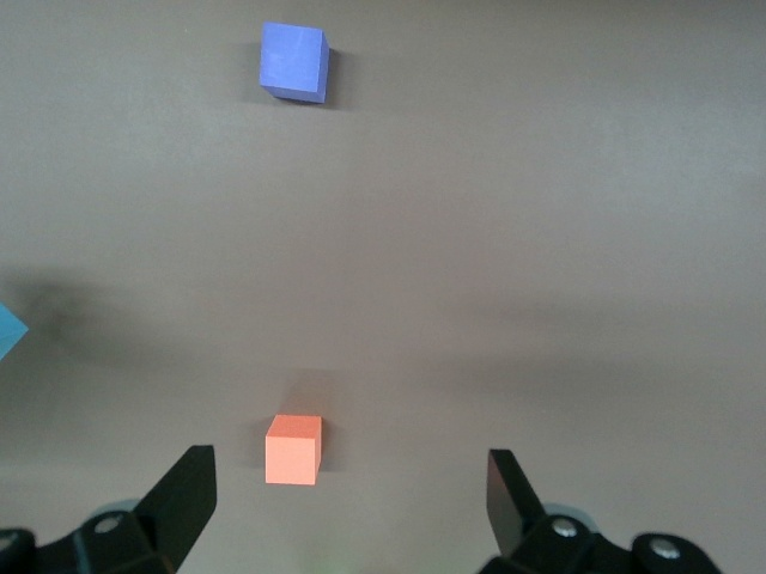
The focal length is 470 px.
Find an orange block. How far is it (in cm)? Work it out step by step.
Location: (293, 437)
Endpoints: (292, 483), (294, 415)
Apparent size = √((294 − 292)² + (483 − 415)²) = 68 px
Physical size ≈ 8.3 cm
Depth = focal length × physical size ÷ apparent size = 470 × 8.3 ÷ 68 = 57.4 cm
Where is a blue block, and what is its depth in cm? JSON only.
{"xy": [293, 50], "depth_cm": 46.1}
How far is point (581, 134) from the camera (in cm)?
53.9
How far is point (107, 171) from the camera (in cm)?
54.0
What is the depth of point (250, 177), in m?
0.54
